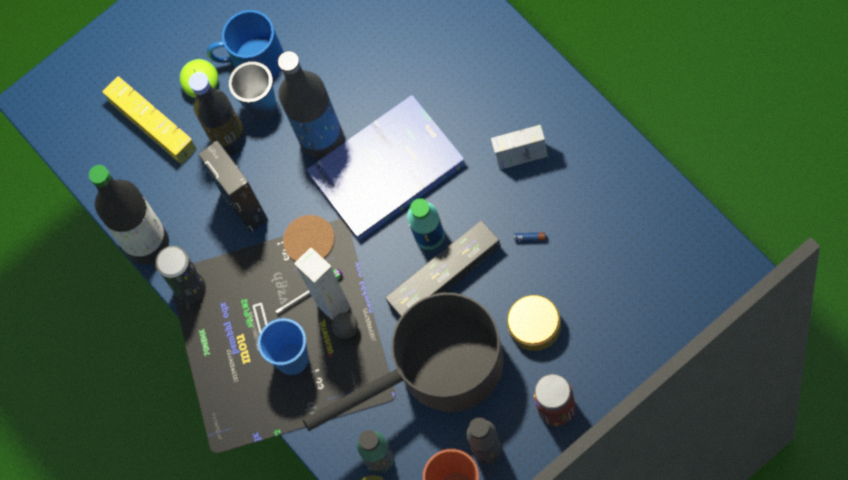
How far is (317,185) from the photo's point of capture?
3.50 meters

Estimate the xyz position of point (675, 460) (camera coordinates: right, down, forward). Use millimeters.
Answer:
(422, 370, 3526)

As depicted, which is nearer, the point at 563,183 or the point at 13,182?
the point at 563,183

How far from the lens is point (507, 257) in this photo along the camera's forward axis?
134.34 inches

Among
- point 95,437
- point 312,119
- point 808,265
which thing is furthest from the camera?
point 95,437

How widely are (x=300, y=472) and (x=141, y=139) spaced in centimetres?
94.0

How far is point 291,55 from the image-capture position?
3254 millimetres

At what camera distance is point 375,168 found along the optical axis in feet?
11.39

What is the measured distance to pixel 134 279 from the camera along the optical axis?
4.42 metres

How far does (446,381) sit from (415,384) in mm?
50

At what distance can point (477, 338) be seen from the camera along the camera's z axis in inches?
132.49

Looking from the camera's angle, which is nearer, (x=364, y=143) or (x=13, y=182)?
(x=364, y=143)

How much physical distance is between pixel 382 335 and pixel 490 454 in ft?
0.93

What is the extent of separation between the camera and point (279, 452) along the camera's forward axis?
424.2 cm

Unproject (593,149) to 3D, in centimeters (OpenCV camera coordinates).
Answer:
(27.9, -14.9, 346.1)

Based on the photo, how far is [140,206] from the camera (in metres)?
3.32

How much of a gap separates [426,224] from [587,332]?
309mm
